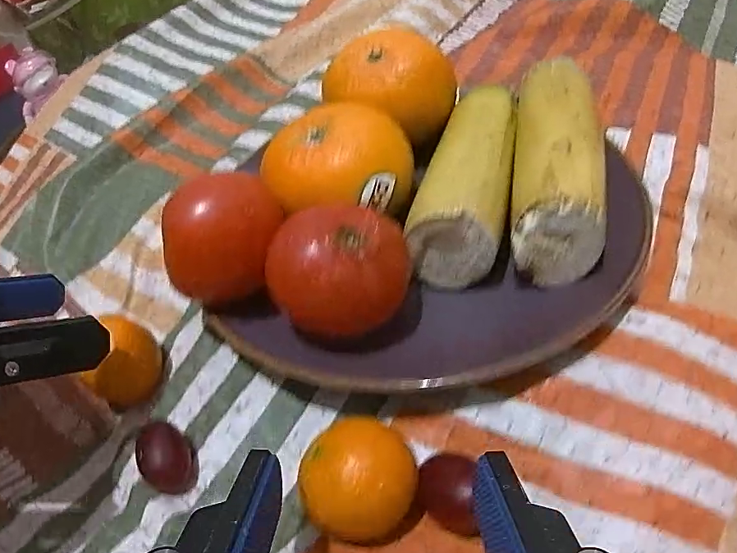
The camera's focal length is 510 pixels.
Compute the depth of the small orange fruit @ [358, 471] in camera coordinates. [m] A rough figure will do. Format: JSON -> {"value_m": 0.13}
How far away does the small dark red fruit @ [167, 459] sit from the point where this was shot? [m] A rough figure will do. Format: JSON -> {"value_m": 0.15}
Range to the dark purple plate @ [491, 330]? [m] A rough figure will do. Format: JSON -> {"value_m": 0.17}
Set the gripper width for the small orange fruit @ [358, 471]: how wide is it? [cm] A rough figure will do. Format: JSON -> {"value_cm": 3}
